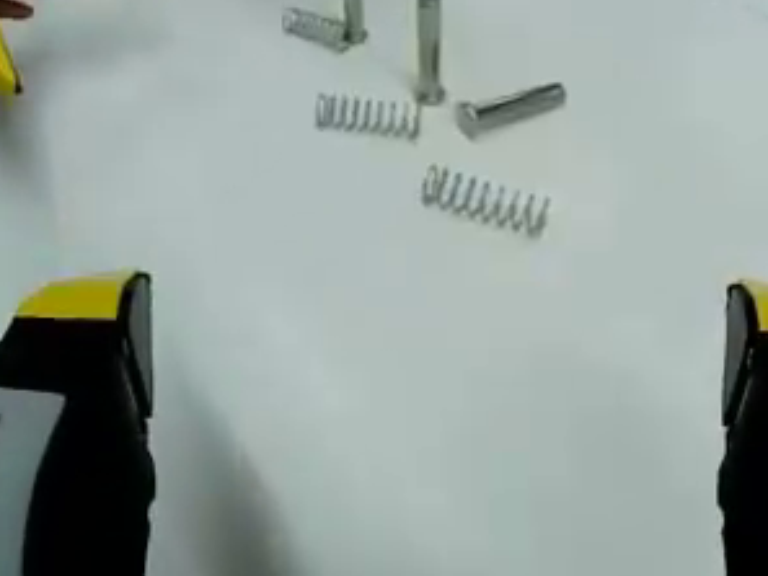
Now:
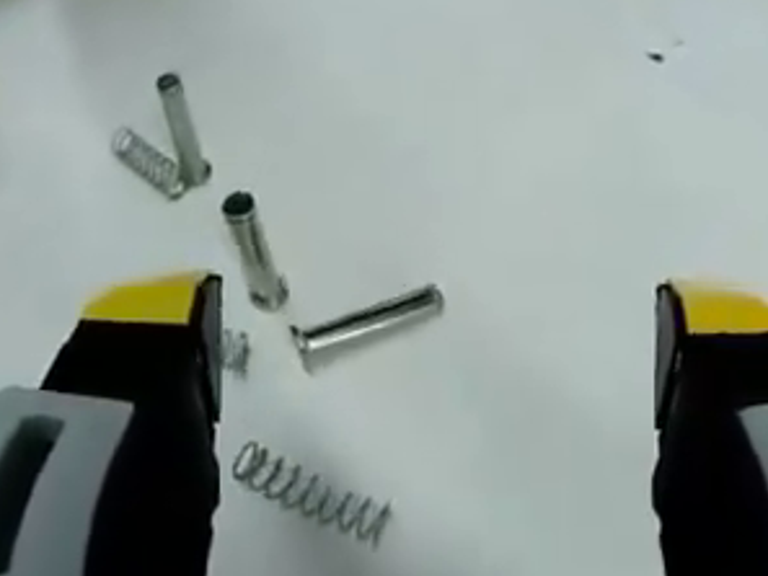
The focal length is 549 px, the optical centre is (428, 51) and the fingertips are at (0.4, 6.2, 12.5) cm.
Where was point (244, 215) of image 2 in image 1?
[431, 6]
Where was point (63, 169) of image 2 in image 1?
[229, 45]
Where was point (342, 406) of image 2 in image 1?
[501, 153]
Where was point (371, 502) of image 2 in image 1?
[532, 207]
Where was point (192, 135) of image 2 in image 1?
[359, 3]
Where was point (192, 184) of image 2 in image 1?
[354, 43]
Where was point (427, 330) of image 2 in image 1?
[556, 114]
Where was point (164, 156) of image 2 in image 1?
[332, 19]
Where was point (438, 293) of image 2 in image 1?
[562, 89]
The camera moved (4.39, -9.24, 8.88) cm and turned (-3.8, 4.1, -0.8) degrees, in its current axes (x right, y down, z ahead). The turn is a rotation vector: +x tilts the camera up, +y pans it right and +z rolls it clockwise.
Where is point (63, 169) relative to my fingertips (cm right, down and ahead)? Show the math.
In image 1: (229, 45)
Lens distortion: too large to triangulate
Depth by eye ≈ 24.0 cm
Right of the camera ≈ -19.3 cm
Down from the camera ≈ 6.2 cm
Offset = (right, down, depth) − fingertips = (-19.3, 6.2, 24.0) − (0.4, 6.2, 12.5) = (-19.7, 0.0, 11.5) cm
Would the fingertips close on that exact spot? no
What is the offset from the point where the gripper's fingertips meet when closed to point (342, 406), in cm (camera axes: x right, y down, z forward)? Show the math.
In image 1: (501, 153)
Lens distortion: too large to triangulate
Depth by eye ≈ 16.1 cm
Right of the camera ≈ -3.0 cm
Down from the camera ≈ 12.4 cm
Offset = (right, down, depth) − fingertips = (-3.0, 12.4, 16.1) − (0.4, 6.2, 12.5) = (-3.4, 6.2, 3.6) cm
Would the fingertips close on that exact spot? no
